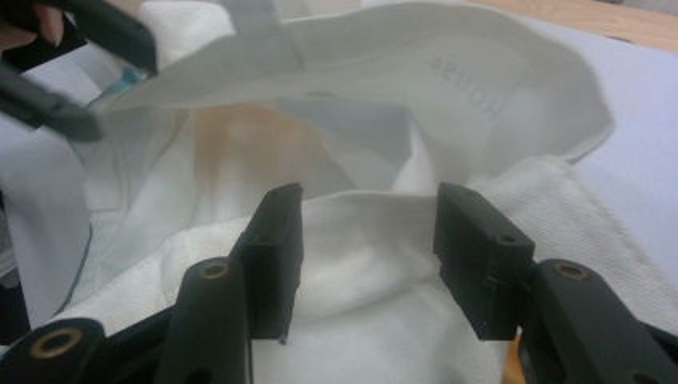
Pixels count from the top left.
**Is pixel (64, 258) farther from the camera than pixel (472, 288), or is it the other way around?**
pixel (64, 258)

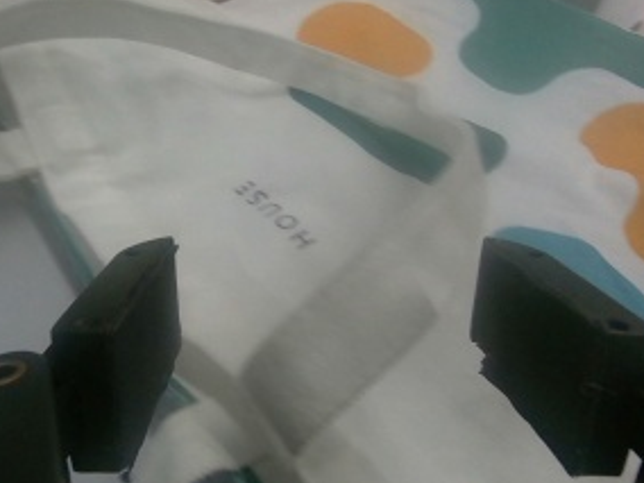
**Is pixel (250, 189) farther from the camera than pixel (134, 384), or is it the other way around?**
pixel (250, 189)

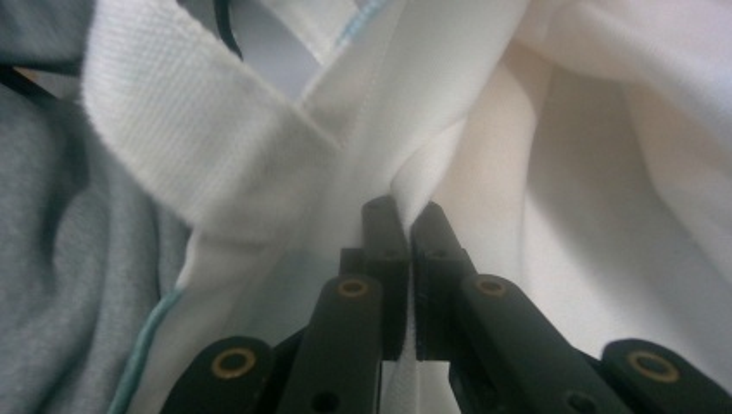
**Is pixel (454, 321) farther from the camera than pixel (648, 294), or is it the other way around?**
pixel (648, 294)

